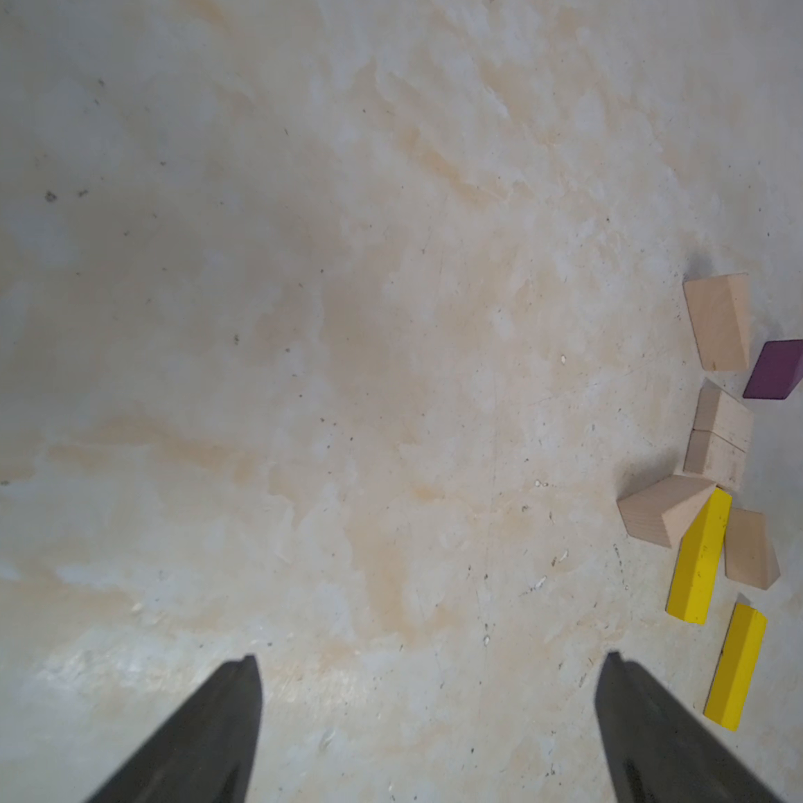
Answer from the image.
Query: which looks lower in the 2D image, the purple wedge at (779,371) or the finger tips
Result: The finger tips.
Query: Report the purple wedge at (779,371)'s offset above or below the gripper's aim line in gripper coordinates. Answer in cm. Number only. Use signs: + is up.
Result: -5.3
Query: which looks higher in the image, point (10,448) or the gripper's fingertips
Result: Point (10,448).
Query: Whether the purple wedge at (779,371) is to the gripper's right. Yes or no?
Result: Yes.
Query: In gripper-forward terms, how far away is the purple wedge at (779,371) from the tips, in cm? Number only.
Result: 27.5
